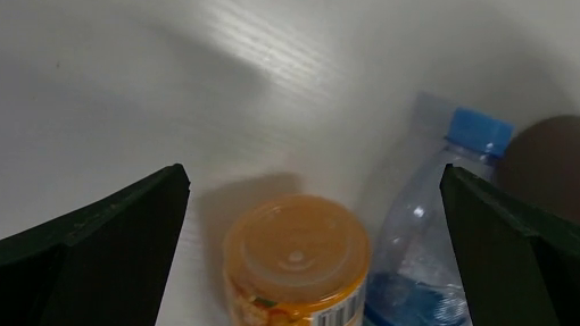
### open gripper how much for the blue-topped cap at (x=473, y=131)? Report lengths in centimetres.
1.9 cm or so.

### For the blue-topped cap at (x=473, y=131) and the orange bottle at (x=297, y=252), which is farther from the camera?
the blue-topped cap

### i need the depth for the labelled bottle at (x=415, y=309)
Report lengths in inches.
Roughly 9.2 in.

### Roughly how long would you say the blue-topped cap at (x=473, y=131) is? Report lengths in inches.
Probably 1.2 in.

